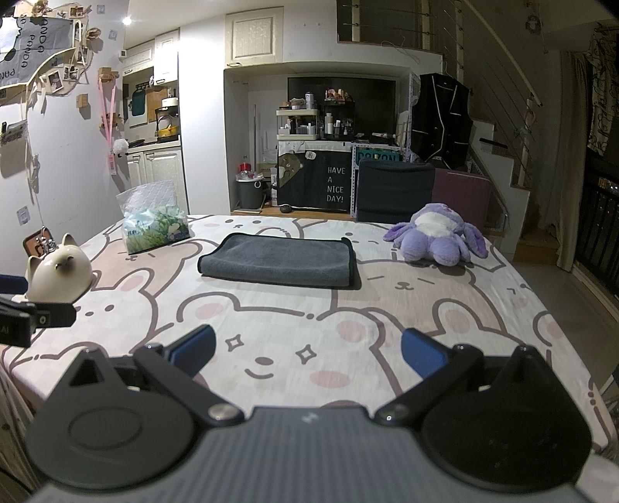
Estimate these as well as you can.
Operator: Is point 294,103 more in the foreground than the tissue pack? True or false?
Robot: False
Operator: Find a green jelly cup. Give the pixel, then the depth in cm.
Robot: The camera can't see the green jelly cup from here.
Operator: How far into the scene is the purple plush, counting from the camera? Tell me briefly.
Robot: 55.7 centimetres, roughly.
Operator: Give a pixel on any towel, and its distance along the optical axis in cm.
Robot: 279,261, 57.3 centimetres
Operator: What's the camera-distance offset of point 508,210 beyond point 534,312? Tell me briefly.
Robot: 159.2 centimetres farther.
